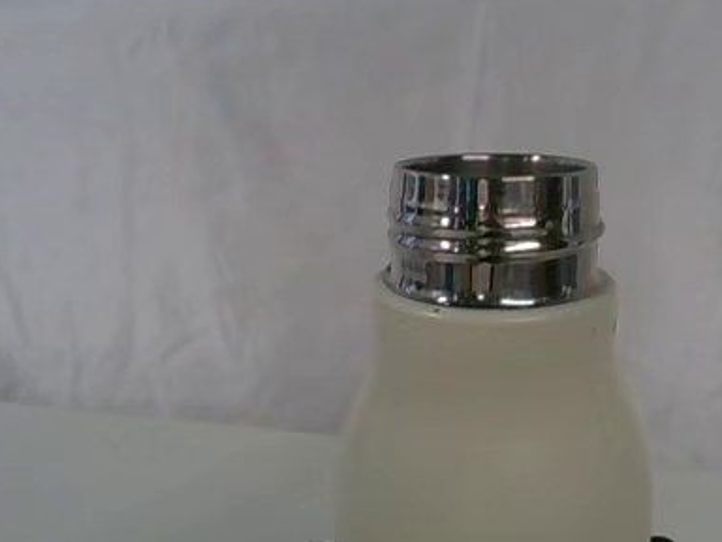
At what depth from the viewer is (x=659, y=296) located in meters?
0.491

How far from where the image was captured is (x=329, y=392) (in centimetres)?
59.8

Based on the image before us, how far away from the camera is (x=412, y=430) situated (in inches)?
5.18

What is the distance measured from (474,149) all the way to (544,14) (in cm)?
9.8

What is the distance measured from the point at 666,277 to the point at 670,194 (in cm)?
5.7

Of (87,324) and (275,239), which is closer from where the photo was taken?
(275,239)

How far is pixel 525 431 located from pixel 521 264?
2.9cm

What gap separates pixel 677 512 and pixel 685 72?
274 millimetres

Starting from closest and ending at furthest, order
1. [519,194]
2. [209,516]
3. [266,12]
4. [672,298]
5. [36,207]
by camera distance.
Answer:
1. [519,194]
2. [209,516]
3. [672,298]
4. [266,12]
5. [36,207]

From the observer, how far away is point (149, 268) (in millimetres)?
627

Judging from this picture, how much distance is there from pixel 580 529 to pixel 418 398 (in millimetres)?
38

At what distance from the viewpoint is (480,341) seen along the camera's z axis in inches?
4.86

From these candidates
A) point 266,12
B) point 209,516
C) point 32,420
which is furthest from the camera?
point 32,420

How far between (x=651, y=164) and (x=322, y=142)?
9.10 inches

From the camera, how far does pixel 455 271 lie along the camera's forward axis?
126 millimetres

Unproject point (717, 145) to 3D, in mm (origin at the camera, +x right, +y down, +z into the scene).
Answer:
(230, -82, 460)

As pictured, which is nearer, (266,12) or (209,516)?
(209,516)

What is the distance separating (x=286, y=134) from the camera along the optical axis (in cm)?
55.8

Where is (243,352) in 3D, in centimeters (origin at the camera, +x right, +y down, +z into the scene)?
(-9.4, 6.7, 61.6)

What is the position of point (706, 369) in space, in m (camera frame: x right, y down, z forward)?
(0.242, 0.069, 0.490)

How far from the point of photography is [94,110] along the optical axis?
60.8 cm

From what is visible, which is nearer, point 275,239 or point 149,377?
point 275,239

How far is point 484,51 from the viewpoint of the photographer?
0.497m
